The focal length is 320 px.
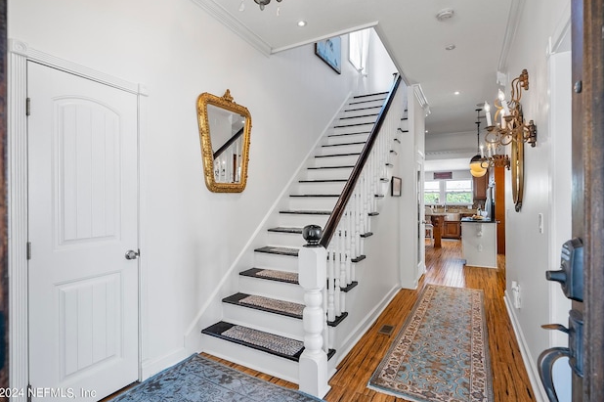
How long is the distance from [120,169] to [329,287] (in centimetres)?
170

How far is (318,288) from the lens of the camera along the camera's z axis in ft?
6.86

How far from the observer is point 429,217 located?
10.4m

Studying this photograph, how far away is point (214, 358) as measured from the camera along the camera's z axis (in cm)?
256

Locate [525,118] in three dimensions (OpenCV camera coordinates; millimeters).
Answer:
(1781, -654, 2526)

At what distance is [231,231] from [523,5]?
10.5 feet

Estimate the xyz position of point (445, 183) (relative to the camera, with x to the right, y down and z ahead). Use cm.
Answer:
(603, -74, 1331)

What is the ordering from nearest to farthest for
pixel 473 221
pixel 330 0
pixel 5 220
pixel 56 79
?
pixel 5 220 → pixel 56 79 → pixel 330 0 → pixel 473 221

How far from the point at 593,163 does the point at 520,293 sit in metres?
3.00

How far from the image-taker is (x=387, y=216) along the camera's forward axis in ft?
13.3

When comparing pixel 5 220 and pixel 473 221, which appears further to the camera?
pixel 473 221

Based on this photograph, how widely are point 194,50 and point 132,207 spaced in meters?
1.43

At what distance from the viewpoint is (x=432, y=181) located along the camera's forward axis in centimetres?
1355

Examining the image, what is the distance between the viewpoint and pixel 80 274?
1.92 metres

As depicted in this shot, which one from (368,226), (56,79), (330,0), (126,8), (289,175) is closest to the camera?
(56,79)

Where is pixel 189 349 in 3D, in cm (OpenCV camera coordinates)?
(-92, 121, 255)

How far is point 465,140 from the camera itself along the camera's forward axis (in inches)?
319

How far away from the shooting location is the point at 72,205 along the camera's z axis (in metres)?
1.89

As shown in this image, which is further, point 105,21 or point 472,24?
point 472,24

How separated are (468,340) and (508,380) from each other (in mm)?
613

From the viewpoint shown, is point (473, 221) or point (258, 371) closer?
point (258, 371)

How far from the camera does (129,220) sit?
7.14ft

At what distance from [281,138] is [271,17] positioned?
132cm
